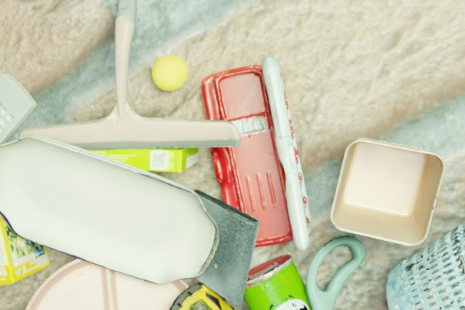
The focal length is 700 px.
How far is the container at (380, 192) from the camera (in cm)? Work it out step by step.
Opposite edges: (337, 182), (435, 204)
Actual span ≈ 10.1 cm
Apparent span = sqrt((435 - 337)^2 + (204 - 182)^2) = 100 px
Depth = focal length * actual span / apparent span = 700 * 10.1 / 100 = 70.7 cm
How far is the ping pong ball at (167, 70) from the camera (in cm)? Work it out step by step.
Opposite edges: (150, 72), (188, 72)
Actual span ≈ 4.2 cm
Apparent span = 188 - 150 = 38 px
Depth = focal length * actual span / apparent span = 700 * 4.2 / 38 = 77.4 cm
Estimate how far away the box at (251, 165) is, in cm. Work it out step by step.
Opposite edges: (236, 68), (274, 244)
Actual span ≈ 19.2 cm
Apparent span = sqrt((274 - 236)^2 + (244 - 68)^2) = 180 px
Depth = focal length * actual span / apparent span = 700 * 19.2 / 180 = 74.7 cm
